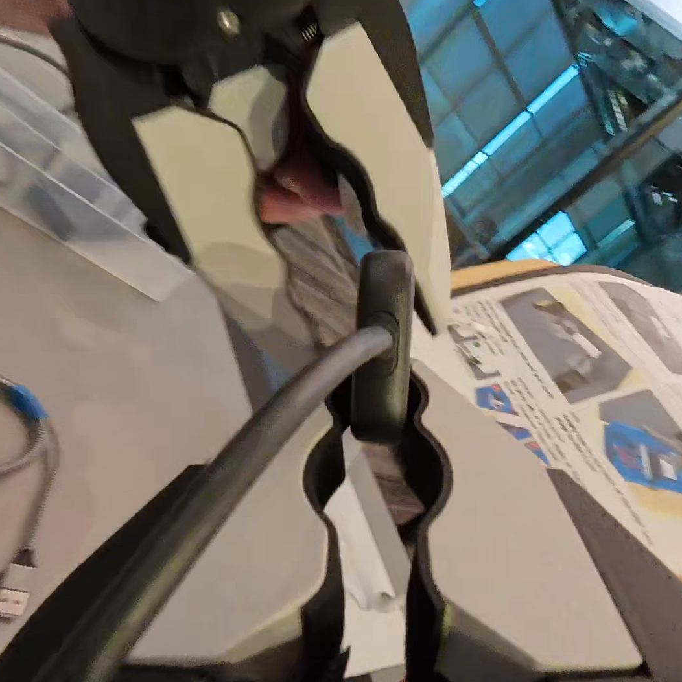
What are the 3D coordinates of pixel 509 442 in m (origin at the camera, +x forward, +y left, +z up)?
(0.097, -0.033, -0.021)

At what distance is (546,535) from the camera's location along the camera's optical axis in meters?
0.075

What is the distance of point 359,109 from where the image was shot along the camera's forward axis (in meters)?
0.167

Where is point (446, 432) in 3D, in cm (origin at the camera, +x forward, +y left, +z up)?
(10.1, -2.1, -1.9)

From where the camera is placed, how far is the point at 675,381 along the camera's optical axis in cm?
44.0

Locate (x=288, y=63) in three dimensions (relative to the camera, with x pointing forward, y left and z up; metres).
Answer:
(0.175, 0.014, 0.081)

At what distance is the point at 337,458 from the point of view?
10.2cm

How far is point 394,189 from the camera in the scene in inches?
6.54

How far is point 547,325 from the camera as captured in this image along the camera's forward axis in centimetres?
46.7

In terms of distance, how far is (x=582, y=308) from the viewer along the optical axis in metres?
0.485

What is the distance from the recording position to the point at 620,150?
172.6 cm

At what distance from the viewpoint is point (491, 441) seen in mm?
98

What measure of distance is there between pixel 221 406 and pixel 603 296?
0.386 metres
